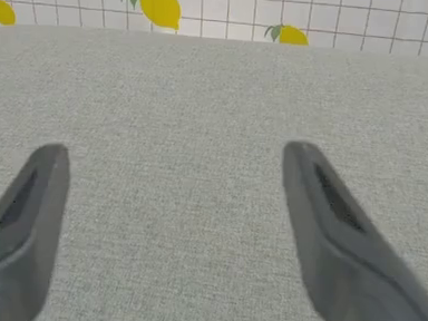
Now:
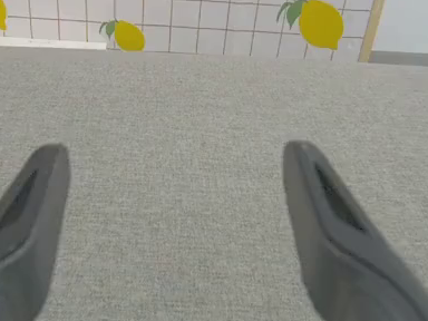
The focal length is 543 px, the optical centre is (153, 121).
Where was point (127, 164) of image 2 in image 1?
[351, 137]
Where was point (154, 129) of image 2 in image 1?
[369, 112]
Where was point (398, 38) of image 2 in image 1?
out of view
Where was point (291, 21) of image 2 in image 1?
out of view
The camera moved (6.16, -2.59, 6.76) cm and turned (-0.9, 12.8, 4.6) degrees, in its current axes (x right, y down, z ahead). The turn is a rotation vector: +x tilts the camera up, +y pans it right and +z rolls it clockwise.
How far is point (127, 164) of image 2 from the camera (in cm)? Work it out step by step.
Same point in image 1: (351, 137)
Lens distortion: small
Without the rotation = (351, 137) rotated by (0.9, -12.8, -4.6) degrees = (222, 117)
Disparity in x = 222 − 127 = 95 px
Pixels from centre = 222 − 153 = 69 px
Depth = (focal length × move right − pixels from centre × move ahead) ÷ disparity = (543 × 6.16 − 69 × 6.76) ÷ 95 = (3344.88 − 466.44) ÷ 95 = 2878.44 ÷ 95 = 30.3 cm
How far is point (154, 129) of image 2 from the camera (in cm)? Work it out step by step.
Same point in image 1: (369, 112)
Lens distortion: small
Without the rotation = (369, 112) rotated by (0.9, -12.8, -4.6) degrees = (237, 93)
Disparity in x = 237 − 154 = 83 px
Pixels from centre = 237 − 153 = 84 px
Depth = (focal length × move right − pixels from centre × move ahead) ÷ disparity = (543 × 6.16 − 84 × 6.76) ÷ 83 = (3344.88 − 567.84) ÷ 83 = 2777.04 ÷ 83 = 33.5 cm
